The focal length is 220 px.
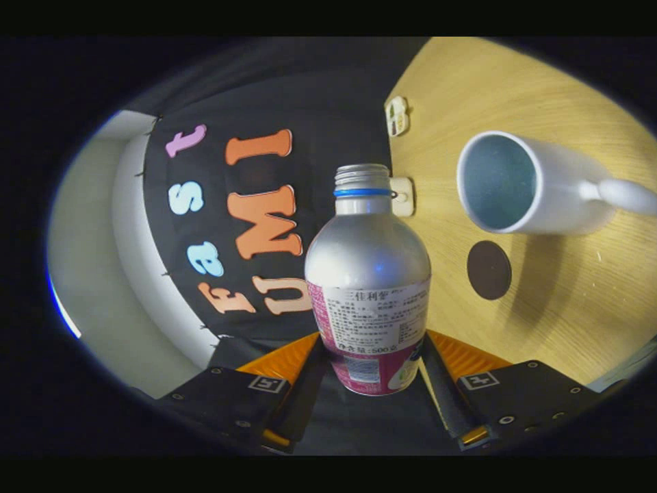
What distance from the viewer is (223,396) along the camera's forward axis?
0.059 m

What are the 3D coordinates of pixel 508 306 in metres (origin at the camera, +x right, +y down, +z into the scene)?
(0.175, 0.067, 0.160)

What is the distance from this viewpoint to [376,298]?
3.47 inches

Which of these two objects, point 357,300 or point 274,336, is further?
point 274,336

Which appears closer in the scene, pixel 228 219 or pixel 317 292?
pixel 317 292

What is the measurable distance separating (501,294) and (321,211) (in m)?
0.626

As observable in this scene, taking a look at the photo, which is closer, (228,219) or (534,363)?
(534,363)

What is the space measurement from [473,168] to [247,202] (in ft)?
2.411

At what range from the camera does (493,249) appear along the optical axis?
18.6cm

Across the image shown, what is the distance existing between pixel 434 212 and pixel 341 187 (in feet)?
0.945

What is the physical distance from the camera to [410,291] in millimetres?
90

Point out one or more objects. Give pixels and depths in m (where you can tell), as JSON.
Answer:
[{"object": "table", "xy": [579, 301]}, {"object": "coaster", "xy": [489, 270], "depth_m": 0.195}, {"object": "cup", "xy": [524, 185]}]

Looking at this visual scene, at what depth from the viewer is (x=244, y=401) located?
0.058 m

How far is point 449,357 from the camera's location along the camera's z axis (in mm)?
88

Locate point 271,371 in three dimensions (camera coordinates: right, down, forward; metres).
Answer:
(-0.031, 0.068, 0.090)

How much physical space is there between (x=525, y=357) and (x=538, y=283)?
0.085m

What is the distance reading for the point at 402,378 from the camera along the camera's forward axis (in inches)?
4.29

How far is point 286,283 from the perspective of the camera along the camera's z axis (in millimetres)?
896
